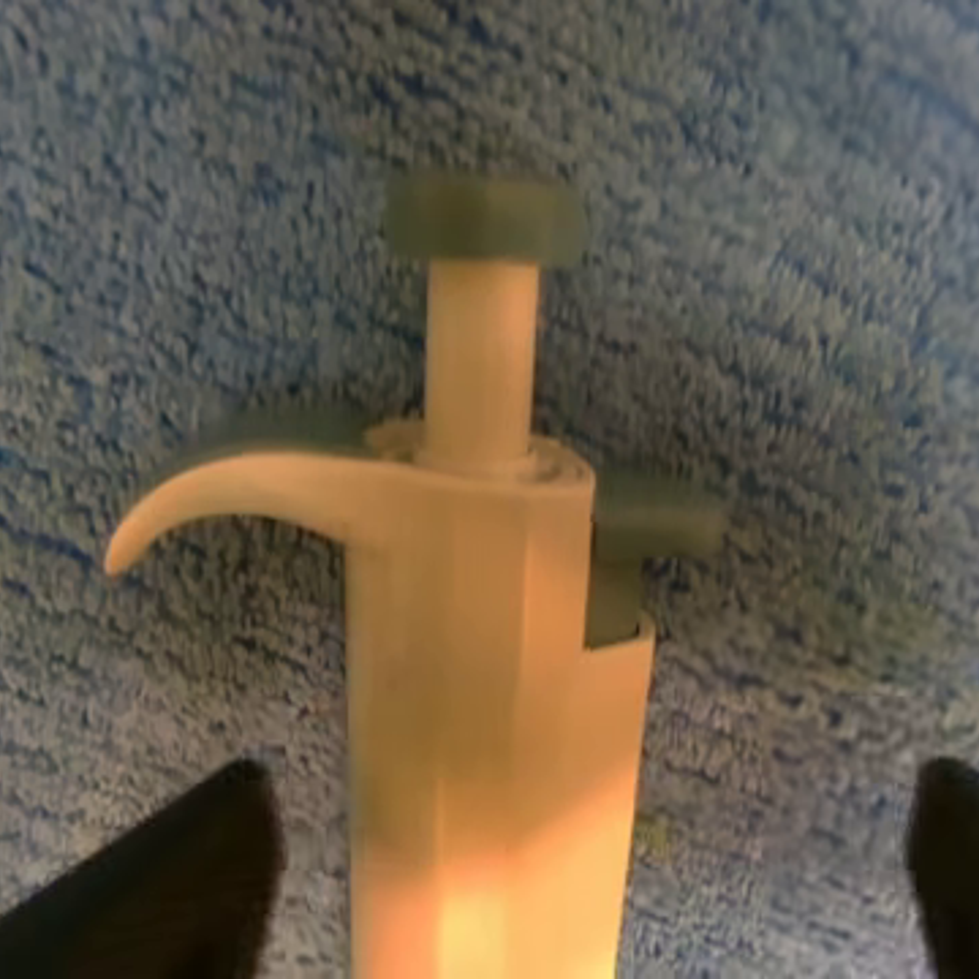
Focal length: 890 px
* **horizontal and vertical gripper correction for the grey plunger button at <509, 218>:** left: 0.8 cm, then up: 6.0 cm
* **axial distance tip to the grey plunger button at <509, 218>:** 2.1 cm
